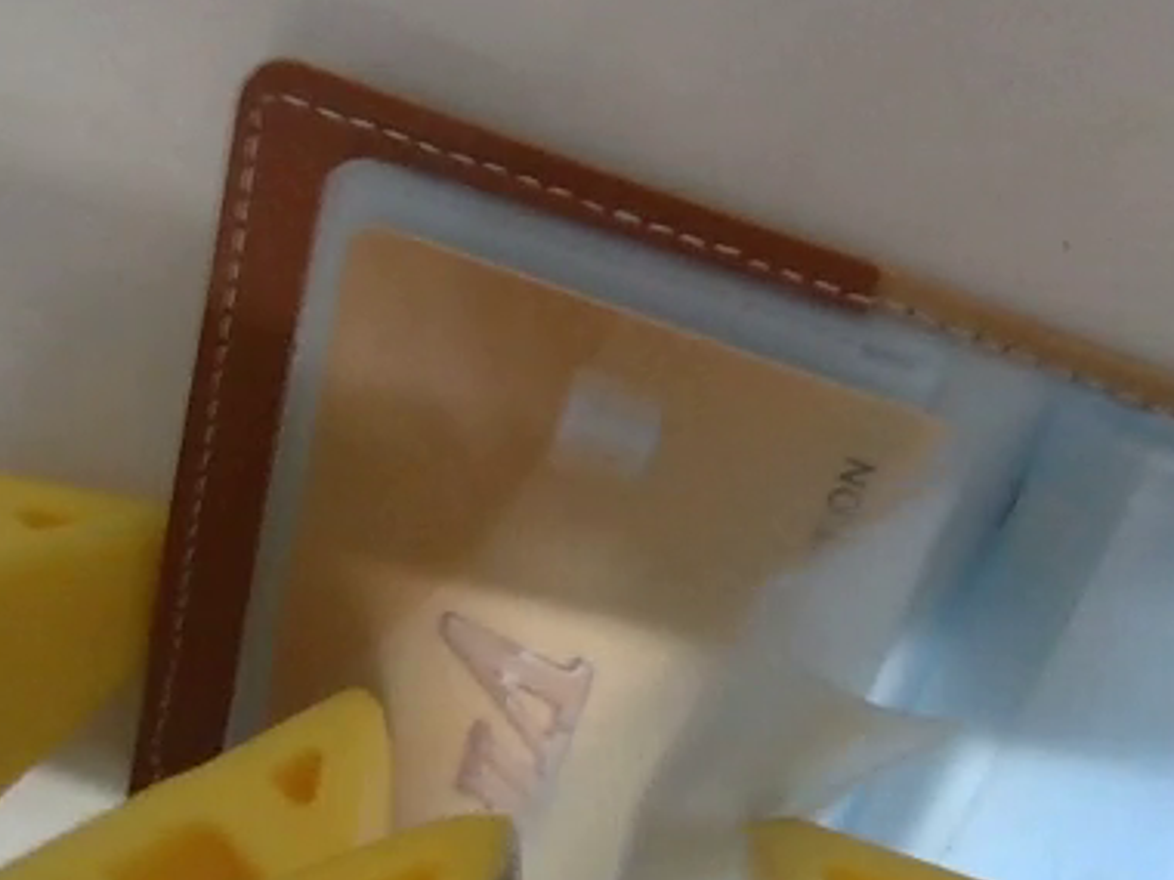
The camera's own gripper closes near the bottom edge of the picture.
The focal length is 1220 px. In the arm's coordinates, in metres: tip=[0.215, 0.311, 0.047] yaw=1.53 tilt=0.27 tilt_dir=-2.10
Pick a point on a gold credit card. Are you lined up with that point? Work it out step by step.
Gold credit card: pixel (560, 455)
Going straight down, the gripper lands at: (682, 726)
Offset right in the image ≈ -0.012 m
Offset up in the image ≈ 0.026 m
Image right, in the arm's axes = (cos(yaw), sin(yaw)) = (cos(1.53), sin(1.53)) = (0.041, 0.999)
Image up, in the arm's axes = (-sin(yaw), cos(yaw)) = (-0.999, 0.041)
Move = offset right · image right + offset up · image up = -0.012 · (0.041, 0.999) + 0.026 · (-0.999, 0.041) = (-0.026, -0.011) m
Target = tip + move = (0.215, 0.311) + (-0.026, -0.011) = (0.189, 0.300) m
Distance to move = √((-0.026)² + (-0.011)²) = 0.028 m
Lined up (within 0.02 m)? 0.028 ≥ 0.02, so no
